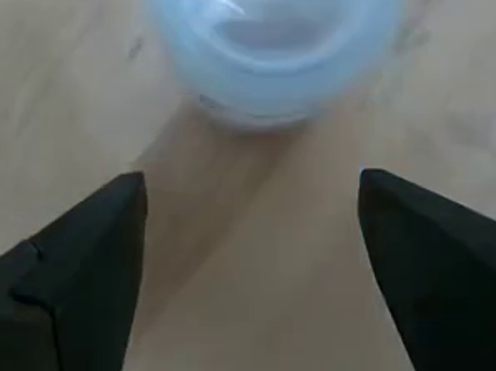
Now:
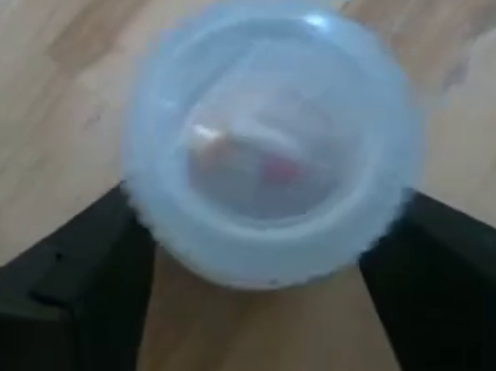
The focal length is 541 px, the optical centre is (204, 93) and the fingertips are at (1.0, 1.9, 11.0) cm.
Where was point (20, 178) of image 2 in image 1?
[81, 29]
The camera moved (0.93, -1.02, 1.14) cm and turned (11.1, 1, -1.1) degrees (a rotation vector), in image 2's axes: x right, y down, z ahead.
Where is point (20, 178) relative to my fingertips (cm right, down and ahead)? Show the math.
Same point in image 1: (81, 29)
Lens distortion: small
With the camera's turn undone = (81, 29) rotated by (-11.1, -1, 1.1) degrees = (72, 132)
Shift in x = 72 − 20 = 52 px
Pixels from centre = 72 − 204 = -132 px
Depth = (focal length × move right − pixels from centre × move ahead) / shift = (541 × 0.93 − (-132) × 1.14) / 52 = (503.13 − (-150.48)) / 52 = 653.61 / 52 = 12.6 cm
Right of the camera = (x − centre x) × depth / focal length = (20 − 204) × 12.6 / 541 = -4.3 cm
Down from the camera = (y − centre y) × depth / focal length = (178 − 93) × 12.6 / 541 = 2.0 cm
From the fingertips = (right, down, depth) − fingertips = (-4.3, 2.0, 12.6) − (1.0, 1.9, 11.0) = (-5.3, 0.1, 1.6) cm
Between the fingers? no
